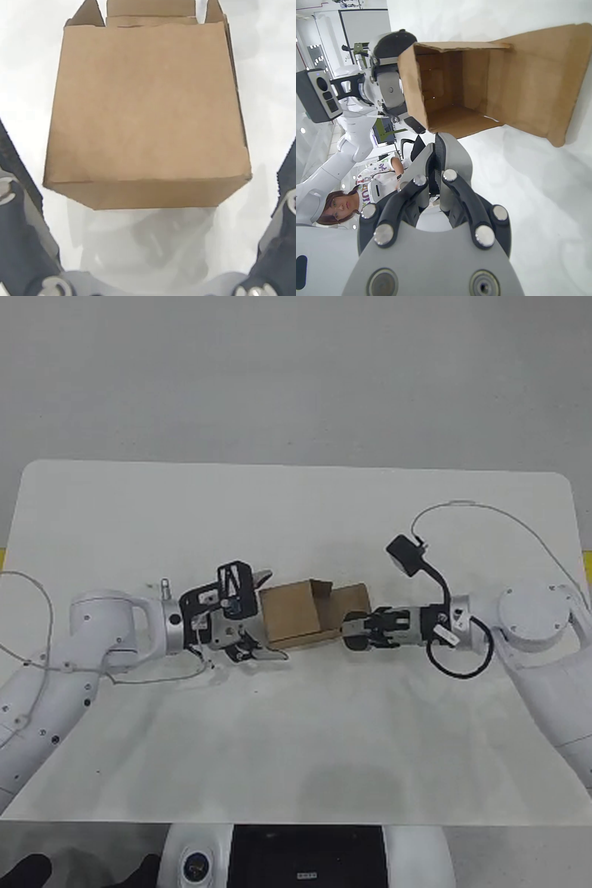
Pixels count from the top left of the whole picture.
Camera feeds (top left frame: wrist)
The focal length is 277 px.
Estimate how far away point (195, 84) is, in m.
0.117
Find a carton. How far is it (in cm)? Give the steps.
Position in the image: (150, 100)
Opposite edges: (53, 103), (239, 97)
Span in pixels = √((239 - 53)² + (103 - 97)²) = 186 px
Physical span ≈ 7.8 cm
Depth = focal length · physical span / span in pixels = 277 · 7.8 / 186 = 11.6 cm
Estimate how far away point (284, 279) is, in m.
0.063
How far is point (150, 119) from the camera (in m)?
0.109
